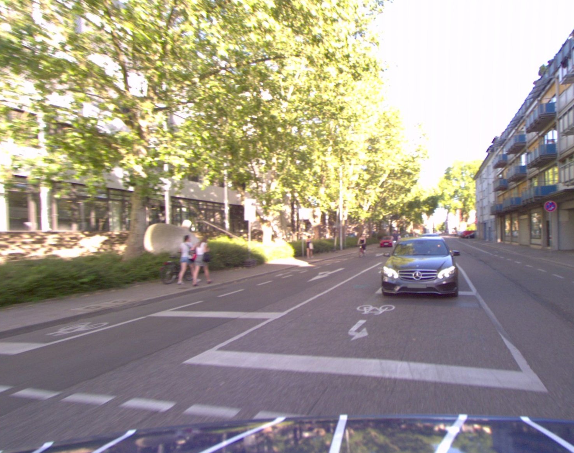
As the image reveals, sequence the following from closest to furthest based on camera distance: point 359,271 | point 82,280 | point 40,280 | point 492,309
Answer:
point 492,309
point 40,280
point 82,280
point 359,271

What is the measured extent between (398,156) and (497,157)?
11.4m

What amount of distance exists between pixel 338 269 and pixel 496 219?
118 feet

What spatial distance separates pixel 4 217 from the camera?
22.2 m

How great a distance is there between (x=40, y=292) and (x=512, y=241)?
1567 inches

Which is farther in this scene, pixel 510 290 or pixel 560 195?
pixel 560 195

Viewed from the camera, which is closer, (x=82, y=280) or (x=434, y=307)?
(x=434, y=307)

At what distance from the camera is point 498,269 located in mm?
14577

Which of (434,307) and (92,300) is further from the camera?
(92,300)

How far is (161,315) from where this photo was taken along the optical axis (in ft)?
29.2

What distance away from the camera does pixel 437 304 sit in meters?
7.84

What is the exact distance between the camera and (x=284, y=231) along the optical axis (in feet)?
139

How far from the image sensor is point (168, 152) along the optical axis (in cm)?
1396

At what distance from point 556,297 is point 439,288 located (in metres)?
3.25

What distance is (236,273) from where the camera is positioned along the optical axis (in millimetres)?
16812

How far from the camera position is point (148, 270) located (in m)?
13.0

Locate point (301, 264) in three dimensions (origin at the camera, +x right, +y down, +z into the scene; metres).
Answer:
(1.04, 2.24, 20.96)

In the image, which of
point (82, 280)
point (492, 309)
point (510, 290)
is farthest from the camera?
point (82, 280)

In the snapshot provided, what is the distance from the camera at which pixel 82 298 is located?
1088cm

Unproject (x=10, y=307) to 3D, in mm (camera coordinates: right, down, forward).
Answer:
(-6291, 1918, 9395)

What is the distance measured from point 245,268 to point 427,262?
37.5 ft

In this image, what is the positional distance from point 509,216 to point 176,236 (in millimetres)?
36510

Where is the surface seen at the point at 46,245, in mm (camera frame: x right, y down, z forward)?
(-10731, 916, 18311)
